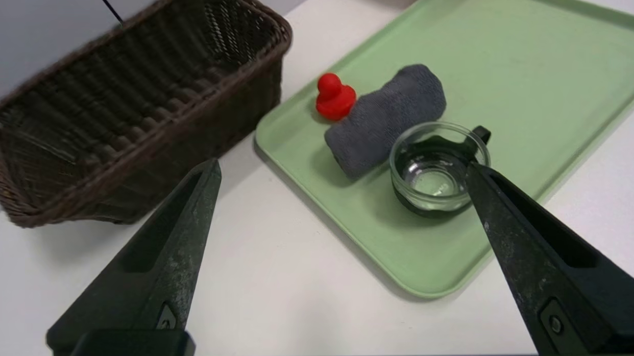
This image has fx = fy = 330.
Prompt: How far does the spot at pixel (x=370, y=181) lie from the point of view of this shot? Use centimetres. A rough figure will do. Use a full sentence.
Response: In camera coordinates, the spot at pixel (x=370, y=181) has a depth of 32 centimetres.

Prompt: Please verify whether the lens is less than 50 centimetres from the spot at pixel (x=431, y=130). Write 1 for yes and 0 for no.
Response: 1

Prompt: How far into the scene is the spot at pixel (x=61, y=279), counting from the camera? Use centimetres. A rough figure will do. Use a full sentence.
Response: The spot at pixel (x=61, y=279) has a depth from the camera of 34 centimetres.

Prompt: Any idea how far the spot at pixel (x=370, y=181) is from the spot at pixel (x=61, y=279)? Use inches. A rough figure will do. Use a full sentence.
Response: The spot at pixel (x=61, y=279) lies at a distance from the spot at pixel (x=370, y=181) of about 13 inches.

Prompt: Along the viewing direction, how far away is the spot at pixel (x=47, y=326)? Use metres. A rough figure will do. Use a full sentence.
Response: The camera is separated from the spot at pixel (x=47, y=326) by 0.31 metres.

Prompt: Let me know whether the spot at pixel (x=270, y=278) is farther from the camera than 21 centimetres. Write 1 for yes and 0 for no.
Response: 1

